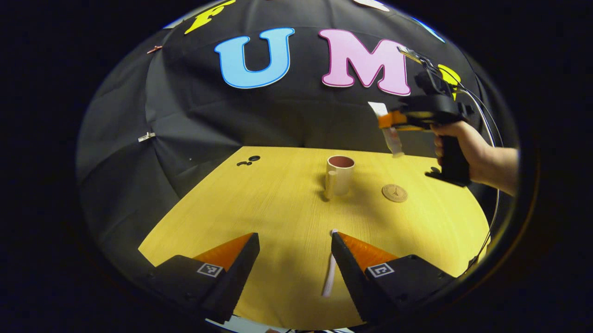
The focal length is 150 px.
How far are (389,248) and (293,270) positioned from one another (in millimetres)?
203

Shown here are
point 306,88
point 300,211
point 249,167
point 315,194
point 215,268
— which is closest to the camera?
point 215,268

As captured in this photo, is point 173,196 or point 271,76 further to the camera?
point 173,196

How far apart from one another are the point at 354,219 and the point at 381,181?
0.21m

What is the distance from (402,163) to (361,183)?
0.977 feet

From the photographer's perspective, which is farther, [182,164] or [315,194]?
[182,164]

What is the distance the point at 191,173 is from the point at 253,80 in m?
0.57

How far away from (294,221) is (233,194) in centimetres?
20.5

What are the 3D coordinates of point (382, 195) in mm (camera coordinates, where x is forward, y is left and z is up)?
(373, -253, -84)

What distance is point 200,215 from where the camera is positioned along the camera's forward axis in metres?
0.32

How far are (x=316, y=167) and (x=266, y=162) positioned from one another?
0.20 m

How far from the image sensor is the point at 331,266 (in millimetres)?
209

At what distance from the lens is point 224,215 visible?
32.8 centimetres

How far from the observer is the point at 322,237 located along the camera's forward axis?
275 mm

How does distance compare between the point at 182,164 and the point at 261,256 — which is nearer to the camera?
the point at 261,256

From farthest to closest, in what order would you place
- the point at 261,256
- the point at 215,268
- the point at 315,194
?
the point at 315,194
the point at 261,256
the point at 215,268

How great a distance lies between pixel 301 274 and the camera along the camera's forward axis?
0.20 meters

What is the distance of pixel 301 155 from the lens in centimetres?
62.4

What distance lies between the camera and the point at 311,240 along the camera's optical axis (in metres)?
0.27

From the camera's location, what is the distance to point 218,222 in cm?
30.6

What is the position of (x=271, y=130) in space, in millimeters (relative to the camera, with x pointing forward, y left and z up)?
(619, 106, 197)

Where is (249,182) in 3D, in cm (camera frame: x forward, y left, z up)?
(45.9, 14.8, -4.6)

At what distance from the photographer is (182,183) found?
591 mm
